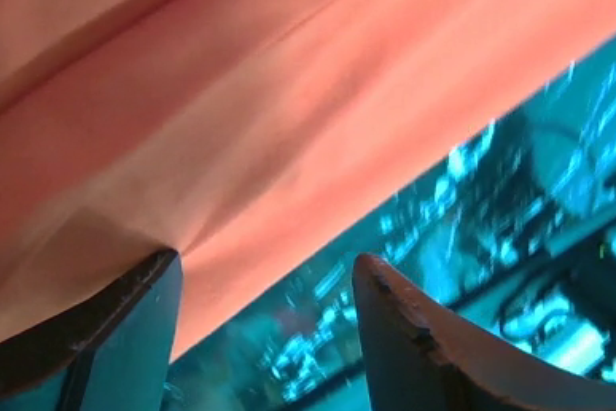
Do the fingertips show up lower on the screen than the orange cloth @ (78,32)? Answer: Yes
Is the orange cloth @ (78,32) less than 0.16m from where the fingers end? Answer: Yes
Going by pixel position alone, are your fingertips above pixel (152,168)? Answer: No
